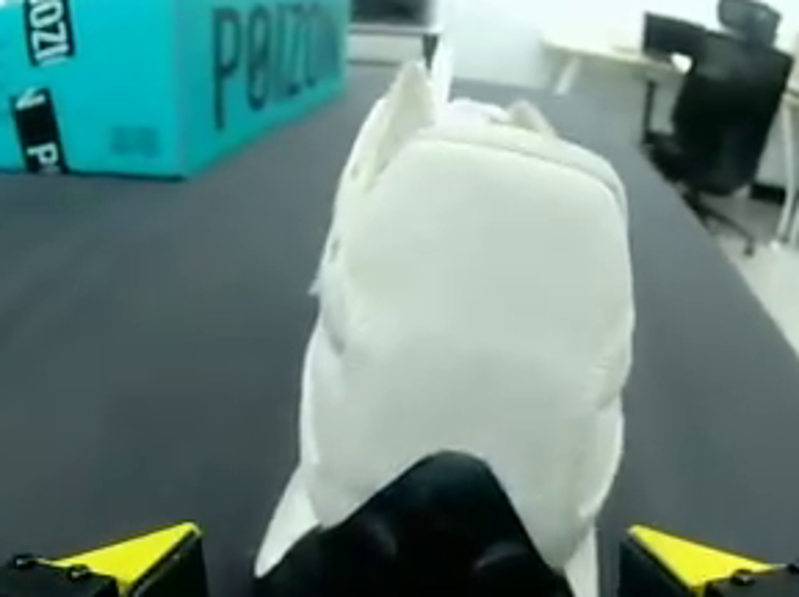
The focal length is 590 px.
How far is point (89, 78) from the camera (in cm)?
38.0
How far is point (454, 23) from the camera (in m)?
2.82
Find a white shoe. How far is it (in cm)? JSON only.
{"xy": [474, 333], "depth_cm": 8.9}
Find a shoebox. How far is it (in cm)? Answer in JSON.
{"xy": [153, 76], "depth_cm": 37.3}
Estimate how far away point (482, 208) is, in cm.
8.7
